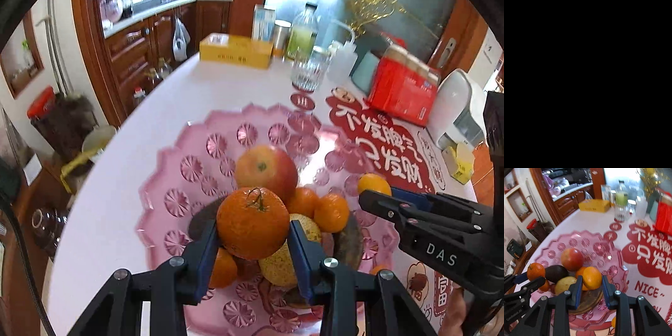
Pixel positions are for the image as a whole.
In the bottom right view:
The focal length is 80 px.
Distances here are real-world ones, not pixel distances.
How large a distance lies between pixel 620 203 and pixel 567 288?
47.3 cm

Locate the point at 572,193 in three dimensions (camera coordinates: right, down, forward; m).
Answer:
(-0.301, -1.074, 1.141)

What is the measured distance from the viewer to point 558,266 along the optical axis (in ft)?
0.69

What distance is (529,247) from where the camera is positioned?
3.314 ft

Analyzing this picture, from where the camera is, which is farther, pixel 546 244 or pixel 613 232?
pixel 546 244

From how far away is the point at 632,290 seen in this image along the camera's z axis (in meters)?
0.18

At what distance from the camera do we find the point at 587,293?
0.16 metres

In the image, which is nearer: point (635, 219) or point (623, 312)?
point (623, 312)

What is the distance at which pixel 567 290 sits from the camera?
8.0 centimetres

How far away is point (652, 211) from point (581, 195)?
149.6cm

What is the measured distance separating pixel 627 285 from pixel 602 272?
85mm

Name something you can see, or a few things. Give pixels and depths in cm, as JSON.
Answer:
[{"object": "apple", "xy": [572, 259], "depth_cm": 20.4}, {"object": "pear", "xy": [564, 284], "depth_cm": 16.2}, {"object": "dark avocado", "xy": [556, 273], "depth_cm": 19.7}, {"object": "smooth orange", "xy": [592, 278], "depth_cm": 10.5}]

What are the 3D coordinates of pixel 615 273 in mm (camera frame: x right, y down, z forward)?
(64, 50, 172)

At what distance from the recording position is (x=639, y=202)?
289 mm

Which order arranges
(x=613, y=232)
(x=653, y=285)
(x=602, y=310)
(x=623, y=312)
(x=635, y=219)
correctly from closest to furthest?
(x=623, y=312) → (x=602, y=310) → (x=653, y=285) → (x=613, y=232) → (x=635, y=219)

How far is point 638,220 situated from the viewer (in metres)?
0.34

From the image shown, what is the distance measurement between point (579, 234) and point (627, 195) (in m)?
0.37

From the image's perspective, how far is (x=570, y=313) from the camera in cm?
13.0
